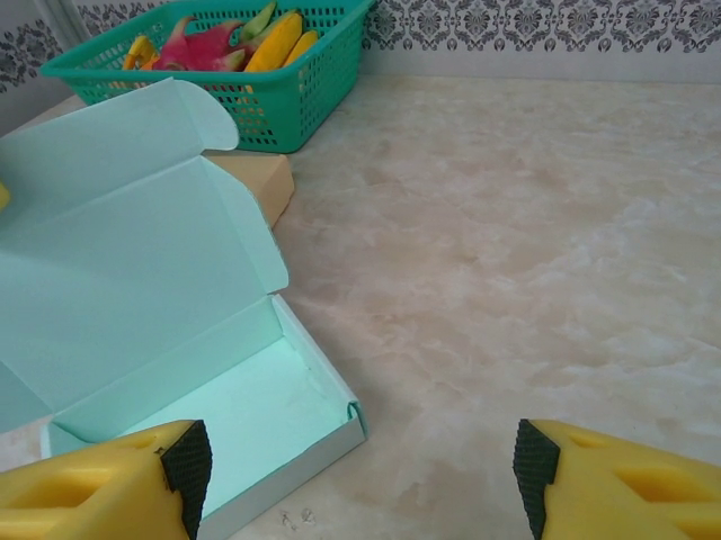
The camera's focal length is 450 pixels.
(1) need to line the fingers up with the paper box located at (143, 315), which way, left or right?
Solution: Left.
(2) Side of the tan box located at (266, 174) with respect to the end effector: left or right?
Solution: Left.
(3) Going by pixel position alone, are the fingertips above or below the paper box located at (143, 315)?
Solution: Below.
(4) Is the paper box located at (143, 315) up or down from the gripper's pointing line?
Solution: Down.
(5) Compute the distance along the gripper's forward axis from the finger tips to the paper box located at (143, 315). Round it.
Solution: 15 cm.
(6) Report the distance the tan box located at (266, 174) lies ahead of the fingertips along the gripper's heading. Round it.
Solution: 33 cm.
